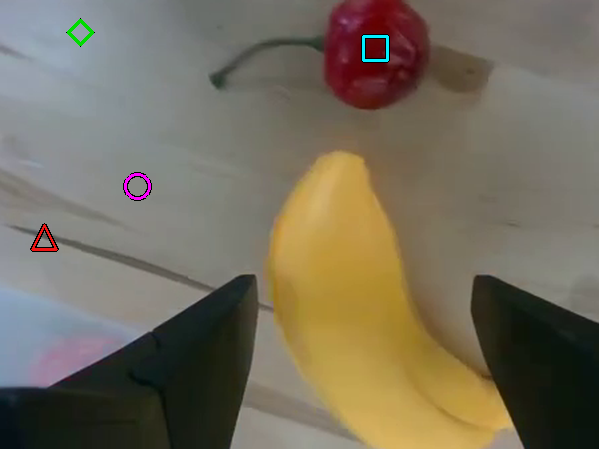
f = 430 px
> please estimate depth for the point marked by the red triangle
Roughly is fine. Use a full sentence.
The distance from the camera to the point marked by the red triangle is 6 in.
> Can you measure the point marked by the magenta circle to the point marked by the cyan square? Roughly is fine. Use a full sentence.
A straight line from the point marked by the magenta circle to the point marked by the cyan square would be 3 in long.
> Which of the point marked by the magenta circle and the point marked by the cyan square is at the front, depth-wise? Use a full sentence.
Of the two, the point marked by the magenta circle and the point marked by the cyan square, the one nearest the camera is the point marked by the cyan square.
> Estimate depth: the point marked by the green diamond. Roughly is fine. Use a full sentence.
In camera coordinates, the point marked by the green diamond has a depth of 5 in.
